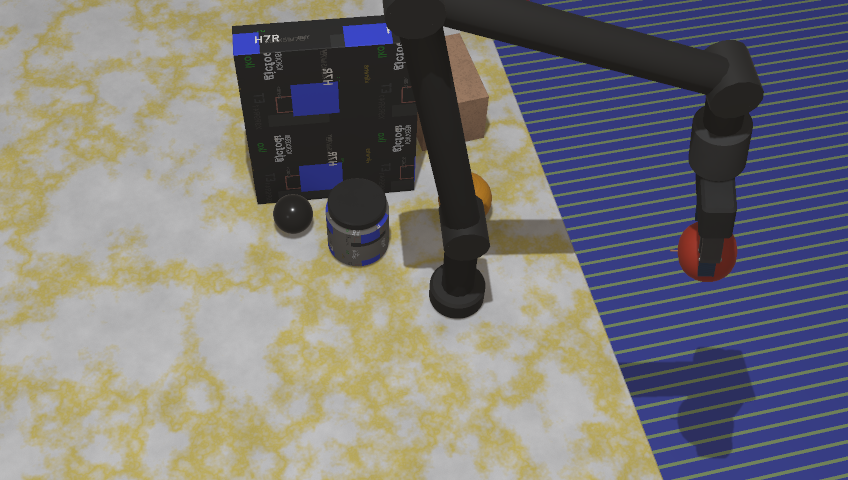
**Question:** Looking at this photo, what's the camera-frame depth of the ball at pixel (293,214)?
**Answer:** About 4.8 ft from the camera.

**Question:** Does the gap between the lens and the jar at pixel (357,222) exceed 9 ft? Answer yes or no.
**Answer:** No

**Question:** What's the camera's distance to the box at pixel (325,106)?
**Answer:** It's roughly 4.5 ft from the lens.

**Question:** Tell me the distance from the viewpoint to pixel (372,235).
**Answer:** Roughly 4.7 ft.

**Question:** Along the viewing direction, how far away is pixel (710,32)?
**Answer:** Estimated at 9.3 ft.

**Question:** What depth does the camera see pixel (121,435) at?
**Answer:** The camera is 4.3 ft from pixel (121,435).

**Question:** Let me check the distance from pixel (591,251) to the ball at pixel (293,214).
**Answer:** ~3.6 ft

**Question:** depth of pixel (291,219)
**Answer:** Around 4.8 ft.

